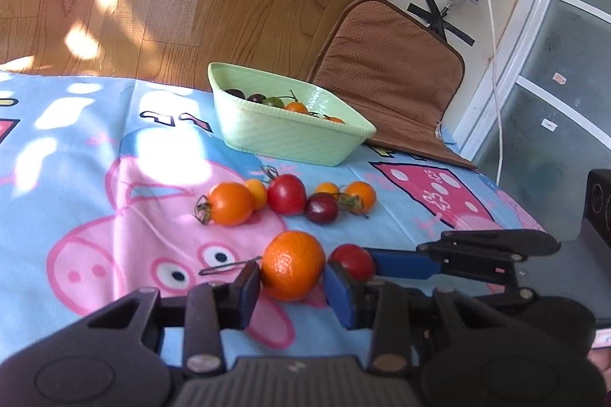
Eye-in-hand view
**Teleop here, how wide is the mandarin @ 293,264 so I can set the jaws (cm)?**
Roughly 3.0 centimeters.

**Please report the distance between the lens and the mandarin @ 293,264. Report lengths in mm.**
About 148 millimeters.

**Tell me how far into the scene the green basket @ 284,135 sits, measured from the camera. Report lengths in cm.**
It's about 28.8 centimeters away.

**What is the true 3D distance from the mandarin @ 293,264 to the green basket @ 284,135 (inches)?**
About 6.5 inches.

